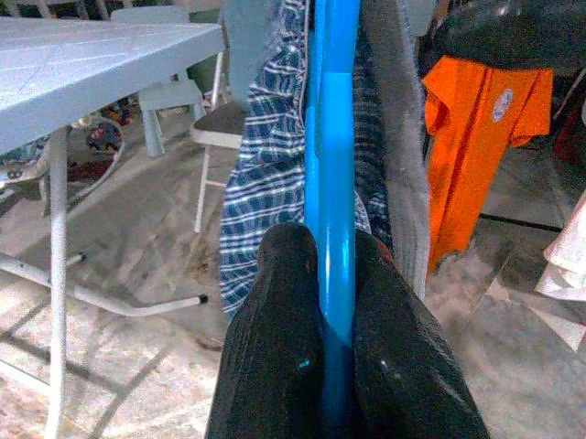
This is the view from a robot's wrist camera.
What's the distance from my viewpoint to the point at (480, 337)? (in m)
approximately 0.991 m
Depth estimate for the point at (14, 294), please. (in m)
approximately 1.053 m
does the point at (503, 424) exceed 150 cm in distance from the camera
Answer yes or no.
no
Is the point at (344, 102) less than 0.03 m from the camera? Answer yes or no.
no
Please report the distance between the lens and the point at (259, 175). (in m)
approximately 0.168 m
